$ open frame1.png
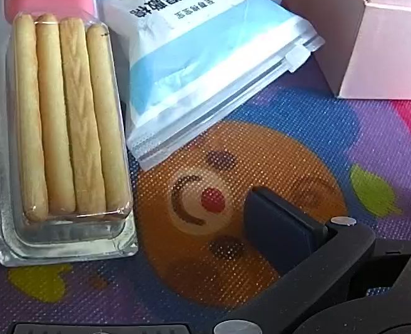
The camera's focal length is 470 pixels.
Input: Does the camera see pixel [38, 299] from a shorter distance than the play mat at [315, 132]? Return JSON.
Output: {"result": true}
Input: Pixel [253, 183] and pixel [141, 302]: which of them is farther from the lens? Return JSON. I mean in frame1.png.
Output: {"result": "pixel [253, 183]"}
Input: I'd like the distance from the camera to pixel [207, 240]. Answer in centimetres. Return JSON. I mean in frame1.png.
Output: {"result_cm": 15.6}
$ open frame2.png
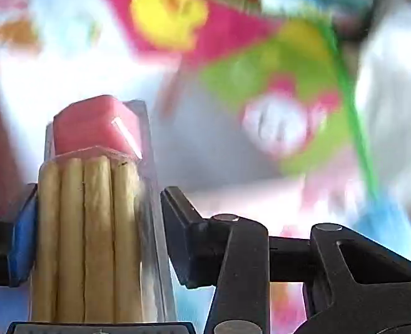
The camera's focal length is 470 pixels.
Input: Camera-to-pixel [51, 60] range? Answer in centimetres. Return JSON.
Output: {"result_cm": 37.5}
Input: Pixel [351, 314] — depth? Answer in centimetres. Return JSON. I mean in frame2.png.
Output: {"result_cm": 7.3}
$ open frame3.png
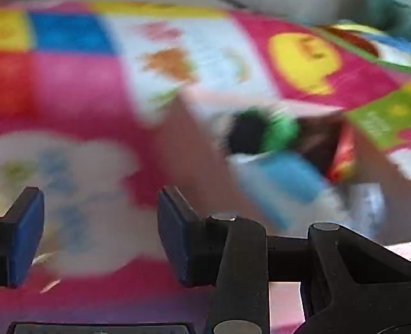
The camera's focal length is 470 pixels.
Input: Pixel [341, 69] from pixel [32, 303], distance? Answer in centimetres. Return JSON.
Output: {"result_cm": 54.4}
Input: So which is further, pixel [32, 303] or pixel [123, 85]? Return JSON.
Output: {"result": "pixel [123, 85]"}
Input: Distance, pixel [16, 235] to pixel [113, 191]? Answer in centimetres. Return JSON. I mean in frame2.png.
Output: {"result_cm": 3.6}
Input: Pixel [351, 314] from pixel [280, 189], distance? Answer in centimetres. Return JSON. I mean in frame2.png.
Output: {"result_cm": 26.1}
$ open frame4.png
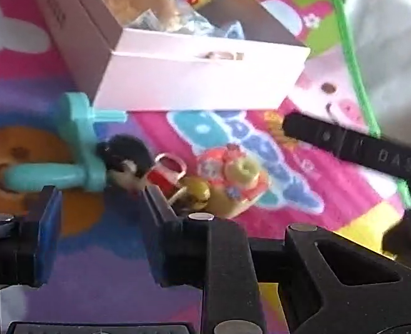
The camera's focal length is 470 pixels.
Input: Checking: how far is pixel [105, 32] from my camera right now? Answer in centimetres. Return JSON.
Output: {"result_cm": 29.4}
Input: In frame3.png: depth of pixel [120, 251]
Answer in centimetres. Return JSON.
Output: {"result_cm": 30.3}
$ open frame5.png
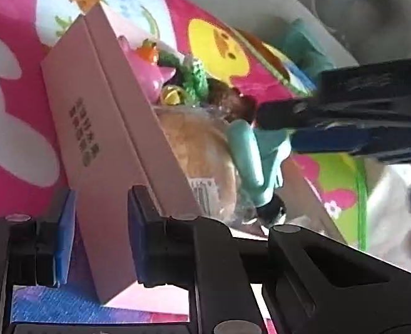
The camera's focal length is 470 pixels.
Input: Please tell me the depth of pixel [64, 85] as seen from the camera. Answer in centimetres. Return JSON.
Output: {"result_cm": 29.0}
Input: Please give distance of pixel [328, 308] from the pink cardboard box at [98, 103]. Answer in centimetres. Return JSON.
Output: {"result_cm": 21.2}
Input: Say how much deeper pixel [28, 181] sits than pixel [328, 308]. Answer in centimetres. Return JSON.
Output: {"result_cm": 15.5}
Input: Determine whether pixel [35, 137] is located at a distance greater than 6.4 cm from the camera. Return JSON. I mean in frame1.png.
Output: {"result": true}
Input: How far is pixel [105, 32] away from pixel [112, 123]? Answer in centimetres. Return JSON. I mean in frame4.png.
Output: {"result_cm": 6.4}
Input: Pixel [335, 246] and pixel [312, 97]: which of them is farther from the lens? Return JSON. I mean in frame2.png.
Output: {"result": "pixel [312, 97]"}
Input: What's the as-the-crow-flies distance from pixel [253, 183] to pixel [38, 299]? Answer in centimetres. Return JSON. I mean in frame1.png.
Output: {"result_cm": 8.8}
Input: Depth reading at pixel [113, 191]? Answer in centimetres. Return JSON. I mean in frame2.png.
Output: {"result_cm": 12.7}
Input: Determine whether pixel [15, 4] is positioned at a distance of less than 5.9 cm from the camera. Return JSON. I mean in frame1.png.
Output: {"result": false}
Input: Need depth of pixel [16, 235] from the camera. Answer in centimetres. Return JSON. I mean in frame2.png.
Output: {"result_cm": 9.6}
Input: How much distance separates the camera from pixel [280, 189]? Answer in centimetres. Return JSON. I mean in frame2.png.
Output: {"result_cm": 33.2}
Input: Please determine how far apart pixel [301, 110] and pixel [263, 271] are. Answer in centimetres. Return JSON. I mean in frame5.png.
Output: {"result_cm": 15.7}
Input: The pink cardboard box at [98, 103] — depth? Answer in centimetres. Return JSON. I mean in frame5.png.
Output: {"result_cm": 26.0}
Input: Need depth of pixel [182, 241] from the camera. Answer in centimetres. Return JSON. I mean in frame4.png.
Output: {"result_cm": 10.5}
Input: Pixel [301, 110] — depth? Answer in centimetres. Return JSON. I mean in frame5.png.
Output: {"result_cm": 24.5}
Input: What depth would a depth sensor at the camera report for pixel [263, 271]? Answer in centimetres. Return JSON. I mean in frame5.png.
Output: {"result_cm": 10.2}
